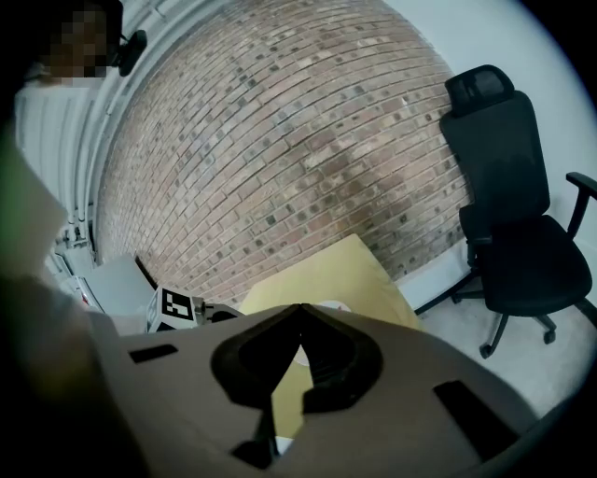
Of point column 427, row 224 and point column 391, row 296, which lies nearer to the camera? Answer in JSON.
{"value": "point column 391, row 296"}
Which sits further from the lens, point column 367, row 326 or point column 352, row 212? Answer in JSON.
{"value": "point column 352, row 212"}
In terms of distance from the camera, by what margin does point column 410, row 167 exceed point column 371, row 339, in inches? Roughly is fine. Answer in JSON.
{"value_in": 17}
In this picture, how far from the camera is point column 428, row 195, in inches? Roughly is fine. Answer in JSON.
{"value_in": 20}
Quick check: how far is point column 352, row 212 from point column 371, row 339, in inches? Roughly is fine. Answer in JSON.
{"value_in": 23}
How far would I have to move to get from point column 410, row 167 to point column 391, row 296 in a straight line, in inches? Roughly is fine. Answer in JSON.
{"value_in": 22}
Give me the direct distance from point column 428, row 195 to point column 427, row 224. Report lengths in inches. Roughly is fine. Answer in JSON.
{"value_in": 6}
